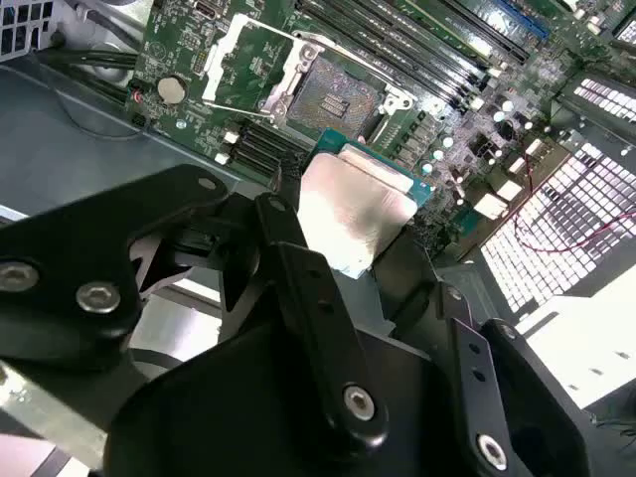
[request] Report the depth value at point (237,23). Spell it out.
[reply] nine inches
[request] how much farther is point (106,48) compared to point (397,397)
Spell it out.
[reply] nine inches
[request] How far back from the lens is point (46,135)? Spell it out.
[reply] ten inches
